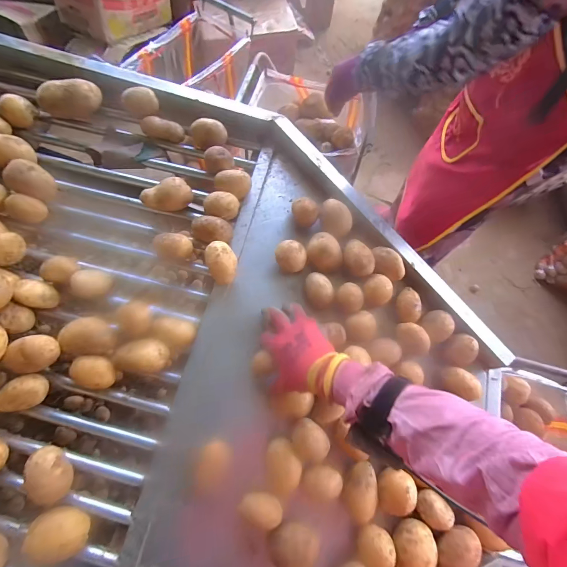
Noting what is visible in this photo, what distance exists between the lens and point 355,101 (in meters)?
0.807

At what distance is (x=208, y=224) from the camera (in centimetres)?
50.9

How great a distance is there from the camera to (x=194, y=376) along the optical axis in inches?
18.82

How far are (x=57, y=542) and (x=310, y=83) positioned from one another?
1.003 m

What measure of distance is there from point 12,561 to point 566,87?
1077 millimetres

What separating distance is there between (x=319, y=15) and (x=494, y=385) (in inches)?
85.72

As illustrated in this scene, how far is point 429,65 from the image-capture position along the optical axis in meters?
0.499

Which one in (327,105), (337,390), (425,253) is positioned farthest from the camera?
(425,253)

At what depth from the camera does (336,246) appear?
1.709 ft

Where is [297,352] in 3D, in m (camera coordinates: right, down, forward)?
(0.019, 0.093, 0.411)

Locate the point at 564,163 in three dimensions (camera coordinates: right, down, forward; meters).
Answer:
(0.549, -0.235, 0.594)

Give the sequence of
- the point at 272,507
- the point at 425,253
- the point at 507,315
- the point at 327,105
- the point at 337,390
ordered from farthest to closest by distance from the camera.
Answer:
the point at 507,315
the point at 425,253
the point at 327,105
the point at 272,507
the point at 337,390

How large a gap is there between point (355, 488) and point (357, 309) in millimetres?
256

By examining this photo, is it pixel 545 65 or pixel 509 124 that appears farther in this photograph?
pixel 509 124

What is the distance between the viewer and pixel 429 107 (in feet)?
4.921

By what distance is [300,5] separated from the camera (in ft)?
5.583

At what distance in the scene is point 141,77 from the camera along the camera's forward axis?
0.591m

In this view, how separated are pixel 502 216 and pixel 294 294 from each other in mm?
1395

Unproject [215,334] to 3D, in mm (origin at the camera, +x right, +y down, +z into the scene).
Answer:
(-111, 83, 494)

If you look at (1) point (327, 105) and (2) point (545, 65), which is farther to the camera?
(1) point (327, 105)

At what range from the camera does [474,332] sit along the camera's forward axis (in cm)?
50.3

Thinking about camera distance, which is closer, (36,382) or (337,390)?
(337,390)

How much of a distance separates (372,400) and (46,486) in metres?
0.415
